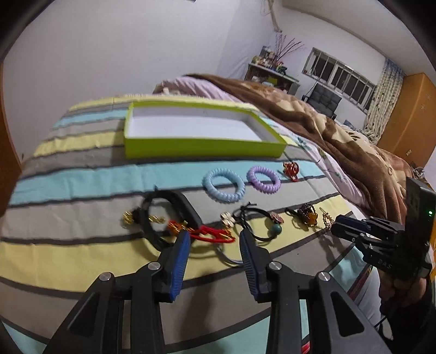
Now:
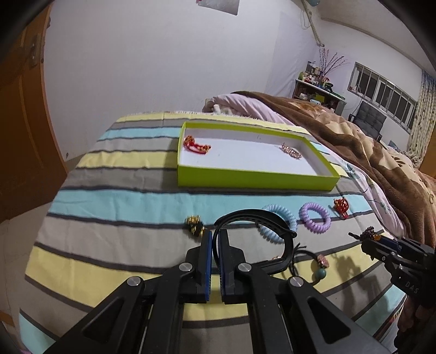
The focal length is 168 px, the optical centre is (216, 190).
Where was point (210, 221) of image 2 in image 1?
[157, 187]
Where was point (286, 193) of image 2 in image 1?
[232, 159]
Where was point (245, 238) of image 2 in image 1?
[194, 200]
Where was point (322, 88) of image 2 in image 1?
[275, 71]
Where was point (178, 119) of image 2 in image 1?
[127, 102]
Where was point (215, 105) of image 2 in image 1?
[165, 89]
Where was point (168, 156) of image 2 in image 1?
[117, 135]
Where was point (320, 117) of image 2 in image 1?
[270, 96]
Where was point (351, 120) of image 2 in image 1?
[304, 100]
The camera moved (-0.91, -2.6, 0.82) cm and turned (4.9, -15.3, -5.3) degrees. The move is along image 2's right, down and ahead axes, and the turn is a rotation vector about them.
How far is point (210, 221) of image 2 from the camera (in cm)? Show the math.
Same point in image 1: (157, 187)
Lens distortion: small
Corrected for the turn = (157, 187) rotated by (-4.9, 15.3, 5.3) degrees = (204, 198)
Parallax in y = 198 − 221 = -23 px
Pixels from centre = 198 − 190 = 8 px
Depth = (focal length × move down − pixels from centre × move ahead) / parallax = (168 × (-2.6) − 8 × 0.82) / (-23) = (-436.8 − 6.56) / (-23) = -443.36 / (-23) = 19.3 cm
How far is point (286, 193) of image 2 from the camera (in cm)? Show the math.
Same point in image 1: (232, 159)
Lens distortion: too large to triangulate
Depth ≈ 24.2 cm
